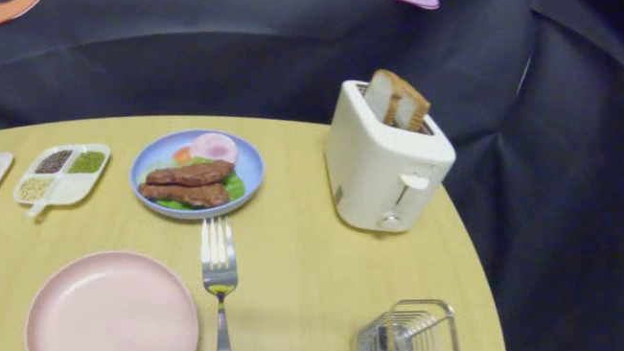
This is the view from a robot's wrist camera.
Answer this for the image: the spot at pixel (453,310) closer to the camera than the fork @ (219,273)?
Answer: no
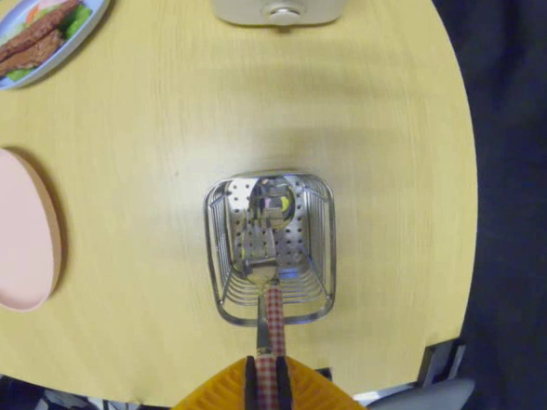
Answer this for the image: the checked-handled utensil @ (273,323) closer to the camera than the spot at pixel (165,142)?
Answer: yes
